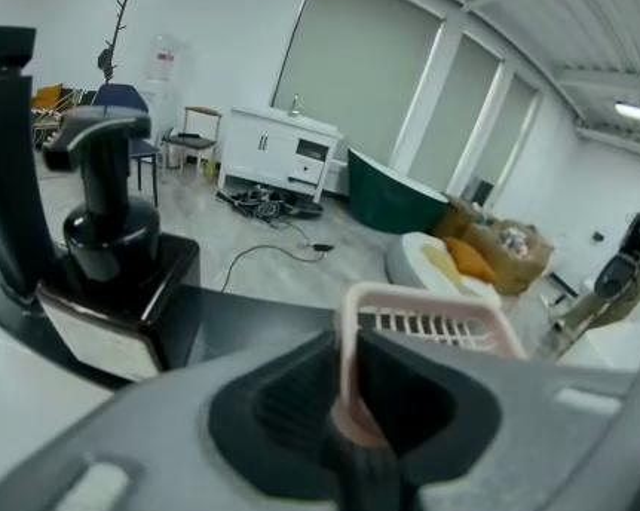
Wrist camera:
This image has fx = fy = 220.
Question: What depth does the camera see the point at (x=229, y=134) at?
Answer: Around 1.69 m.

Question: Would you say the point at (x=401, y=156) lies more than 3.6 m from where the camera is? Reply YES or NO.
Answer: NO

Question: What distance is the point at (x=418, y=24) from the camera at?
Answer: Maybe 1.52 m.

